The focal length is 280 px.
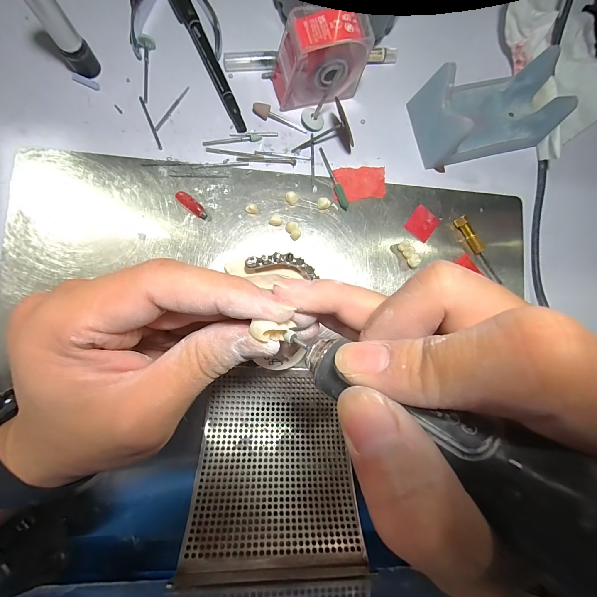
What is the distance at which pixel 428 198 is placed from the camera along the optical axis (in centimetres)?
23.7

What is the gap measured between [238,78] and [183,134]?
0.064m

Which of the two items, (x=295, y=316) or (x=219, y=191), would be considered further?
(x=219, y=191)

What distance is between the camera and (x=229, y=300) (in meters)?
0.098

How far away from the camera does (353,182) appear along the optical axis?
0.230 meters

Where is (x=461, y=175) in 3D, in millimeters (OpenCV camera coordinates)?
(140, -105, 244)

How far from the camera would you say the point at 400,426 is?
0.230 feet

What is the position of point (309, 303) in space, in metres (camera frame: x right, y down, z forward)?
(0.004, 0.002, 0.111)

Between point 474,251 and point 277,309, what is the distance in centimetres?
20.8

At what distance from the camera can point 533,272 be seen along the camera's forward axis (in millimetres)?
241

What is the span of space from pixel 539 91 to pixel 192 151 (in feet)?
0.950

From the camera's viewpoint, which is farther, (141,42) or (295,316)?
(141,42)

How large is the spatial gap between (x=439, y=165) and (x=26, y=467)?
31.9 centimetres

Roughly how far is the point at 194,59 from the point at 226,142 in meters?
0.072

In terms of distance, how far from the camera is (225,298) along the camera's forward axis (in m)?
0.098

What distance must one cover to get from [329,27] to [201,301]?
203 mm

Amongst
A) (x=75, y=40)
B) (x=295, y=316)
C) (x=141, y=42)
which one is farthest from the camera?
(x=141, y=42)

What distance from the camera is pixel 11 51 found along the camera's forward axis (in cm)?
21.5

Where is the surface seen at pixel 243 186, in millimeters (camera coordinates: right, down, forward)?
(-43, -88, 222)

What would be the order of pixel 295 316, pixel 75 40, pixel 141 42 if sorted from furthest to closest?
pixel 141 42 → pixel 75 40 → pixel 295 316

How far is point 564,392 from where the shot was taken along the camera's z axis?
0.067 metres

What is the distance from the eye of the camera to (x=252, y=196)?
22.2 cm

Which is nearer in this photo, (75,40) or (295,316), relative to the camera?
(295,316)
